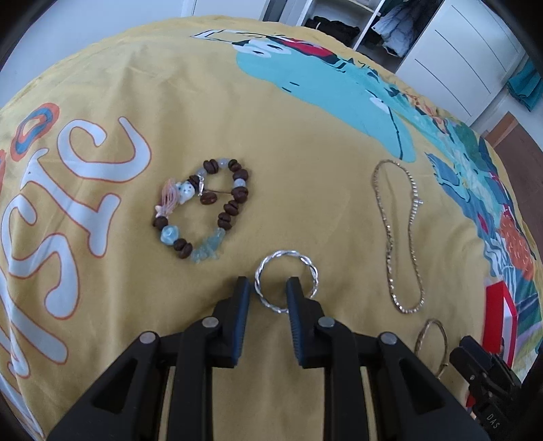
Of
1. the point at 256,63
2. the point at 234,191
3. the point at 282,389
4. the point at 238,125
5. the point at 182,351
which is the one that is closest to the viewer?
the point at 182,351

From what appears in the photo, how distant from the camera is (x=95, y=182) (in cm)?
9.8

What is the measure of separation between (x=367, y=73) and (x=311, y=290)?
0.58 m

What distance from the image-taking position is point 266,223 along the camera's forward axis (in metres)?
0.13

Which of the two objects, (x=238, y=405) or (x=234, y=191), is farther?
(x=234, y=191)

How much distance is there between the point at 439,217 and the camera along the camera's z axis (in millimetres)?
195

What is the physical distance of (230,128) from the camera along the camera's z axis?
153mm

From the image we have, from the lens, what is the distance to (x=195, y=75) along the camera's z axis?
0.18 m

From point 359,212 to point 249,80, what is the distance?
19.1cm

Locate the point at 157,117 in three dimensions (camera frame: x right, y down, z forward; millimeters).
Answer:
(-91, -91, 134)

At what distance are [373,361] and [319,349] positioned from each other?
23 millimetres

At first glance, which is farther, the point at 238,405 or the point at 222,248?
the point at 222,248

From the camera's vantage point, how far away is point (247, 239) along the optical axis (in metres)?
0.12

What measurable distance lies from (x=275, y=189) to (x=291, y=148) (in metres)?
0.05

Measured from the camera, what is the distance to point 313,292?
11.6 centimetres

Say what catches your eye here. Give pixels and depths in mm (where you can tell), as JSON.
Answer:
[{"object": "yellow bedspread", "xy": [305, 152], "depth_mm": 162}, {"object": "twisted silver ring", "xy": [305, 261]}, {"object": "chain necklace", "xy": [400, 237]}, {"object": "beaded bracelet", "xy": [203, 210]}]

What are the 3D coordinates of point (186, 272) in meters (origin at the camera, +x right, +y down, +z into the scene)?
(-0.043, 0.023, 0.102)

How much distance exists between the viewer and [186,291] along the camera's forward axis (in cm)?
9.7
